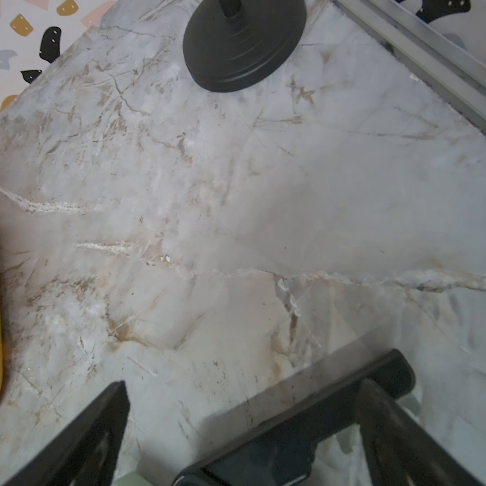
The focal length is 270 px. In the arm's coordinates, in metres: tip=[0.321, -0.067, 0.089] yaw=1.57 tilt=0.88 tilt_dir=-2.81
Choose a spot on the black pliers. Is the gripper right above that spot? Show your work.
Black pliers: pixel (301, 413)
Spot straight below the gripper: (291, 377)
Error right in the picture ≈ 0.009 m
Error up in the picture ≈ -0.013 m
Picture right, in the arm's axes = (cos(yaw), sin(yaw)) = (cos(1.57), sin(1.57)) = (0.001, 1.000)
Picture up, in the arm's axes = (-sin(yaw), cos(yaw)) = (-1.000, 0.001)
Move = error right × picture right + error up × picture up = 0.009 × (0.001, 1.000) + (-0.013) × (-1.000, 0.001) = (0.013, 0.009) m
New position = tip + move = (0.321, -0.067) + (0.013, 0.009) = (0.334, -0.058) m
Length of the move = √(0.013² + 0.009²) = 0.016 m
Lined up (within 0.02 m)? 0.016 < 0.02, so yes
